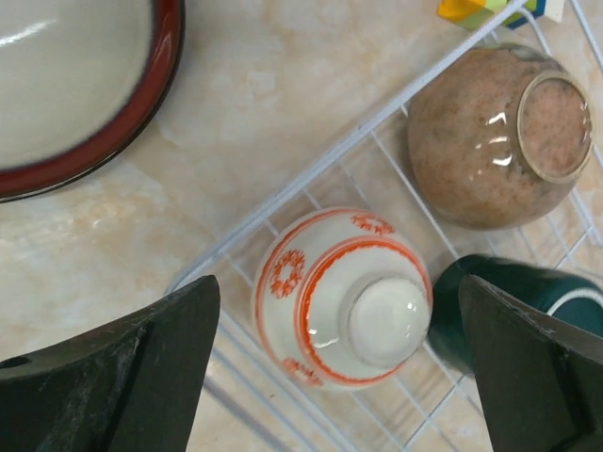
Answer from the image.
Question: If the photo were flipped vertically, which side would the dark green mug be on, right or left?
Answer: right

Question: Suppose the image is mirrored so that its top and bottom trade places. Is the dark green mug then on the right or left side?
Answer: right

